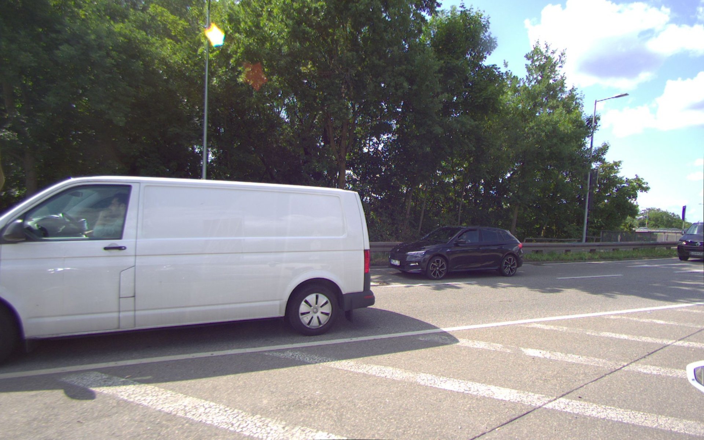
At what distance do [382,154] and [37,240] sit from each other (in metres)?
18.0

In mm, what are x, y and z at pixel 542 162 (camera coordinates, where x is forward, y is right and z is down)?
(23930, 12420, -3854)

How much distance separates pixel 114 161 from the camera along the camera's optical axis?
13448 millimetres

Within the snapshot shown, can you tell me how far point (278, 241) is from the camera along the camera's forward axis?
177 inches

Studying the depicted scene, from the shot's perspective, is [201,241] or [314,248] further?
[314,248]

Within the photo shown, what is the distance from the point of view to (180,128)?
13552 millimetres

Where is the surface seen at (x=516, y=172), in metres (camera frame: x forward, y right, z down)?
(23.01, 10.32, -3.05)

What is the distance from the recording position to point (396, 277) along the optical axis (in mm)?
9645

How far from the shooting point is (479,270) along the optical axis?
11.6 meters

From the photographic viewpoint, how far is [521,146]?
665 inches

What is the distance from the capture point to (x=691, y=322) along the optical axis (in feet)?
19.0

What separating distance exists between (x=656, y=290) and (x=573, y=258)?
27.3 ft

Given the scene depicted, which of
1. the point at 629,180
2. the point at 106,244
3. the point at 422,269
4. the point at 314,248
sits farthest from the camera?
the point at 629,180

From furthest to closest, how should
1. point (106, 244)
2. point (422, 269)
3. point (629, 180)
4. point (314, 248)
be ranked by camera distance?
1. point (629, 180)
2. point (422, 269)
3. point (314, 248)
4. point (106, 244)

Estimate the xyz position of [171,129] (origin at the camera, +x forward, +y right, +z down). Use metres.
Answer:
(12.57, -6.37, -3.12)

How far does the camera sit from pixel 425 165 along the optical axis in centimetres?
1493

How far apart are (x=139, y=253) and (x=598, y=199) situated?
29258 millimetres

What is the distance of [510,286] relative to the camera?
28.6 ft

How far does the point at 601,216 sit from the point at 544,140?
1897 centimetres

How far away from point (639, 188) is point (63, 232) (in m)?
30.6

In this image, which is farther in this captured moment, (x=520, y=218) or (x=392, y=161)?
(x=520, y=218)

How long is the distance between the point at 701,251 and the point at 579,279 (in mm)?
13021

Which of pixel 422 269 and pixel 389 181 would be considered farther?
pixel 389 181
